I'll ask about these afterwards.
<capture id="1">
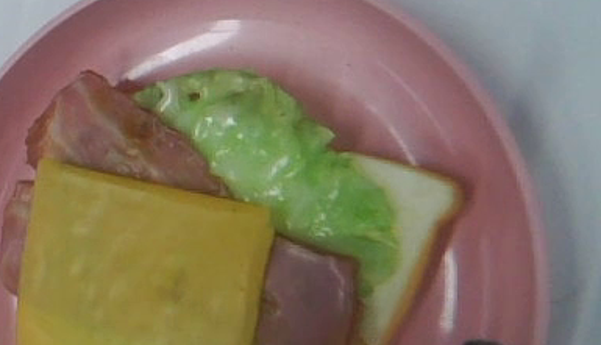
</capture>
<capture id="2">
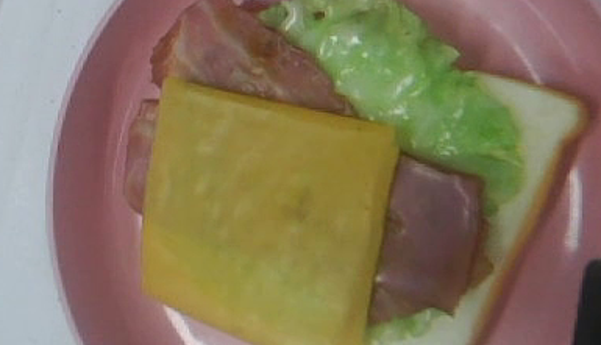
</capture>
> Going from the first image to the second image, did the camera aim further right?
no
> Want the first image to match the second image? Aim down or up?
down
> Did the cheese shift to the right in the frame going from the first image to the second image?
yes
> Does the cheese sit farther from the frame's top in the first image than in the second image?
yes
